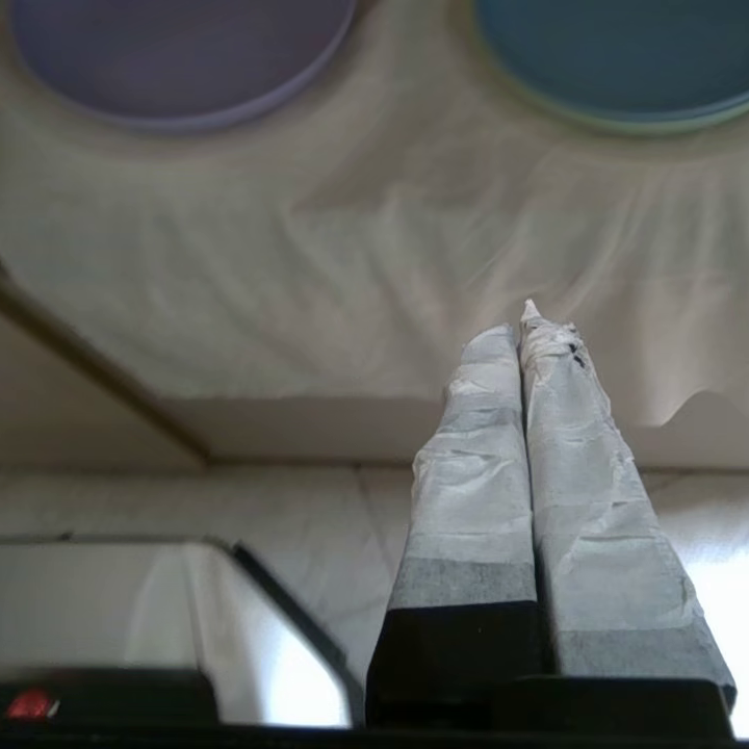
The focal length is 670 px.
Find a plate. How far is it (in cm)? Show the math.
Location: (181, 57)
Opposite edges: (28, 67), (324, 67)
Apparent span = 324 − 28 = 296 px
Physical span ≈ 16.1 cm
Distance from the camera = focal length × physical span / apparent span = 670 × 16.1 / 296 = 36.4 cm
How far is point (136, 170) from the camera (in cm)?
35.8
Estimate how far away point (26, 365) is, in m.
0.48
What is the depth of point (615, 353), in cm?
41.1
